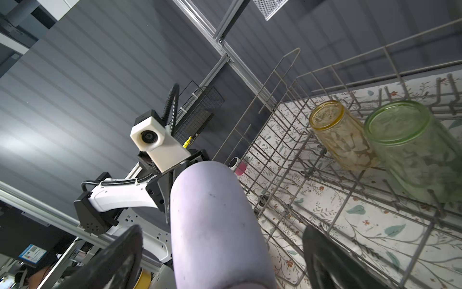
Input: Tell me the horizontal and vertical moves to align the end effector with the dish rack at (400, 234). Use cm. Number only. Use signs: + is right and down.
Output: 29.8, 16.3
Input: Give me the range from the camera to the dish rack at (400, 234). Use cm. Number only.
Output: 26.9
